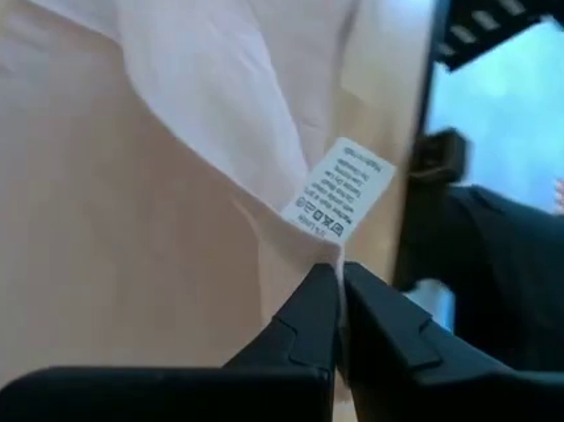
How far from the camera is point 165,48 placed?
31.0 cm

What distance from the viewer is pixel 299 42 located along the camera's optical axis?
1.251 ft

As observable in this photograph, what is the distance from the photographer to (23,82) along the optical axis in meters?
0.254

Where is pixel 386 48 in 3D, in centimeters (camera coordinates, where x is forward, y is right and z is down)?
(44.7, 11.0, -17.1)

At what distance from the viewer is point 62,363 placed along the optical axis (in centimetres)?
23.2

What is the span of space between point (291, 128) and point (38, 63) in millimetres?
182

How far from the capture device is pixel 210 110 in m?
0.315

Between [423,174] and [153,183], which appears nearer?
[153,183]

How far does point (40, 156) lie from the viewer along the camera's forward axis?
25.0 cm

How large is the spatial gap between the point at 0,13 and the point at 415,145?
348 mm

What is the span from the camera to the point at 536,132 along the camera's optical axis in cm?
198.7

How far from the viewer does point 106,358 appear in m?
0.243

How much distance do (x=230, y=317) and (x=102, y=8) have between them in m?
0.228

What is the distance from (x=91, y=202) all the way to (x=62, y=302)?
0.199 ft

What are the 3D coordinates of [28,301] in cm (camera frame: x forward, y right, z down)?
(23.0, -13.7, 4.9)

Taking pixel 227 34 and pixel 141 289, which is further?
pixel 227 34

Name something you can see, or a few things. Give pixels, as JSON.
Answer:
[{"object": "white care label", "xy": [340, 189]}]

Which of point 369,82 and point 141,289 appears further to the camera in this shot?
point 369,82
